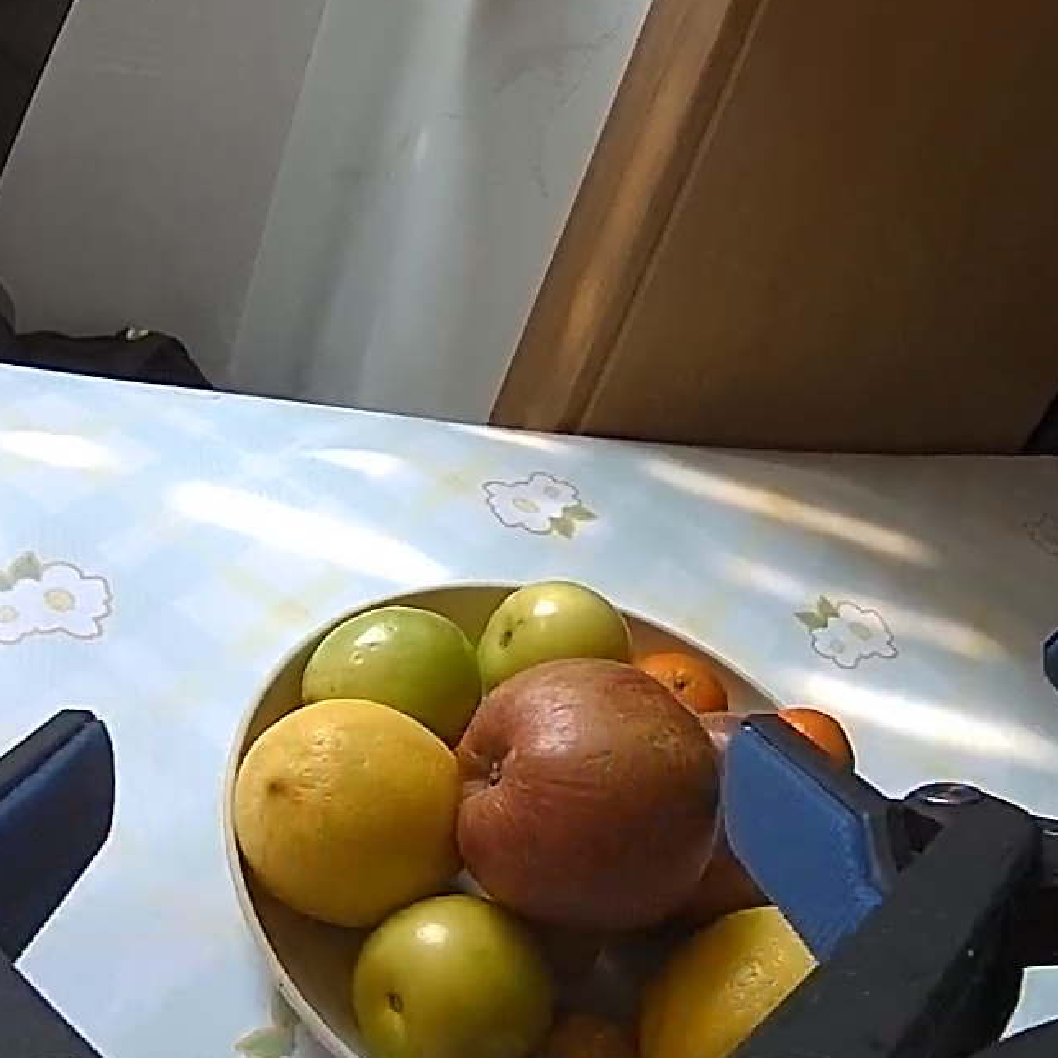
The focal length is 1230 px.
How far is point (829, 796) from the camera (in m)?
0.11
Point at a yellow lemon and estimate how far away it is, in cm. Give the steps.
Location: (350, 794)
Edges: (344, 924), (348, 699)
Apparent size = sqrt((348 - 344)^2 + (924 - 699)^2) = 225 px
Real size: about 5.4 cm
Distance from the camera = focal length * real size / apparent size = 1230 * 5.4 / 225 = 29.5 cm
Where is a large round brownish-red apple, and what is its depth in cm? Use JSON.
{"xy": [586, 817], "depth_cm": 25.4}
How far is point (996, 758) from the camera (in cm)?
42.6
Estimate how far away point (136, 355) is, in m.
1.14
